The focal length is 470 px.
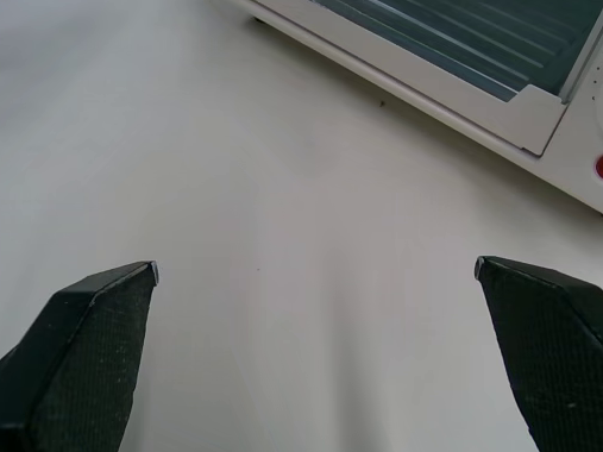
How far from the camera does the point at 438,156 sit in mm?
266

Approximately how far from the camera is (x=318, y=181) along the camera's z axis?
9.94 inches

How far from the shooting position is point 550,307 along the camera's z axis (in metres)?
0.076

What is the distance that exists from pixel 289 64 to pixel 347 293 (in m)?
0.193

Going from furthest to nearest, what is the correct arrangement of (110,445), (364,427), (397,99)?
(397,99) > (364,427) > (110,445)

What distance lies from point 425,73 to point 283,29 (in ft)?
0.343

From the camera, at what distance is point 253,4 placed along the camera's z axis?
31.0cm

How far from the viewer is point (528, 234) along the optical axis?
228 millimetres

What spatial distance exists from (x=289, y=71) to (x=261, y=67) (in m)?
0.021

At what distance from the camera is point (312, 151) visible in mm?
269

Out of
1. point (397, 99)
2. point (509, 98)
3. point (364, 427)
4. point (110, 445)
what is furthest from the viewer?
point (397, 99)

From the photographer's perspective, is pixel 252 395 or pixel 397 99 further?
pixel 397 99

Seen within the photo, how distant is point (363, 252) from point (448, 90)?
0.303 feet

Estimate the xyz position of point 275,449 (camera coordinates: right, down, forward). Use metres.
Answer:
(-0.009, 0.077, 0.159)

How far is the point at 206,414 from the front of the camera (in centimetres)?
16.6

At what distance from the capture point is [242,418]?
166 millimetres

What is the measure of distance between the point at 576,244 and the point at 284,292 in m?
0.142

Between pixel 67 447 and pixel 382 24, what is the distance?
261mm

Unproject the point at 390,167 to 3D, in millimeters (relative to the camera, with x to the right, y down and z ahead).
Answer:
(49, -32, 261)

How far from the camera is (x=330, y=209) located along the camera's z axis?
0.239 m

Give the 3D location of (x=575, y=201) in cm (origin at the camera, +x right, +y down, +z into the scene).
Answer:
(13.9, -1.2, 23.9)

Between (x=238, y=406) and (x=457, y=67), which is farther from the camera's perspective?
(x=457, y=67)

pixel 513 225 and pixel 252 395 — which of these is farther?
pixel 513 225
